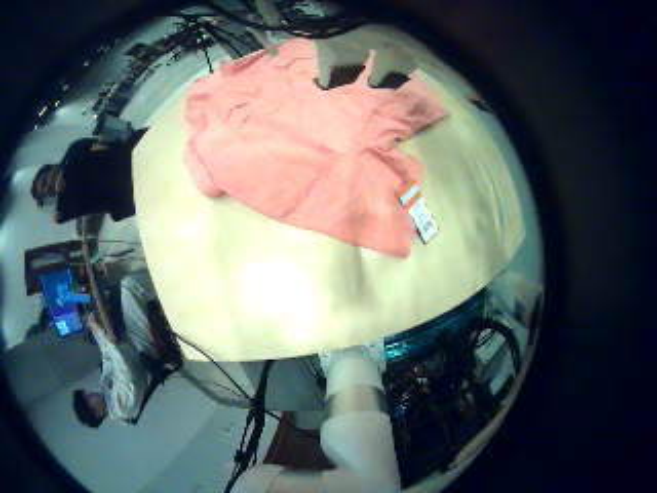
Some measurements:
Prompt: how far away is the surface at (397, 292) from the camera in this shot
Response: roughly 7.7in

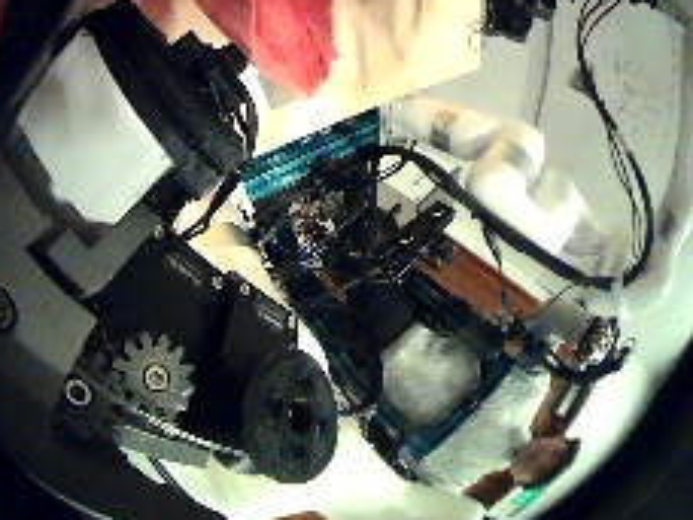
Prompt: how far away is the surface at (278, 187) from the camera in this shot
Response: roughly 16.2in

